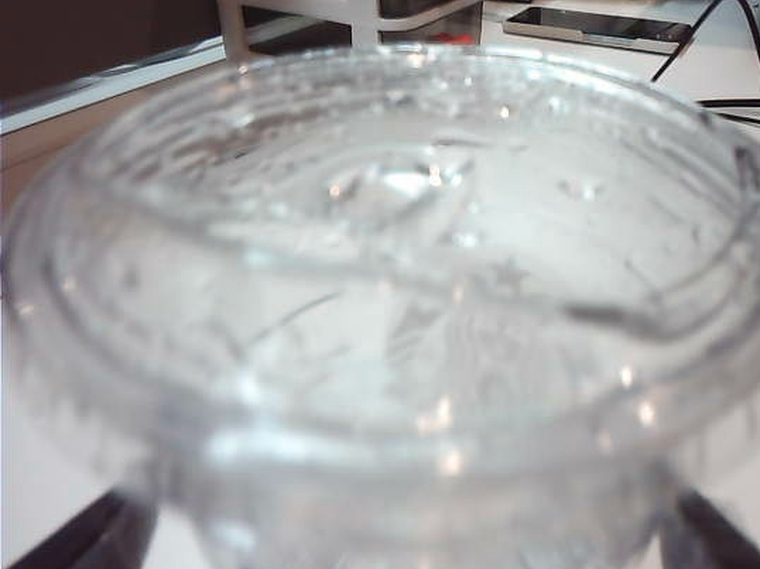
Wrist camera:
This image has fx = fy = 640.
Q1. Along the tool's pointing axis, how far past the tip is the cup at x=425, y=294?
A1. 15.8 cm

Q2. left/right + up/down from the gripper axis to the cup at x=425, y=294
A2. left by 0.8 cm and down by 7.1 cm

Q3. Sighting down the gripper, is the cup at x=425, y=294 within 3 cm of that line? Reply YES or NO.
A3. NO

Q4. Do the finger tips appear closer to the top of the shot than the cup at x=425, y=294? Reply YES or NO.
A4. NO

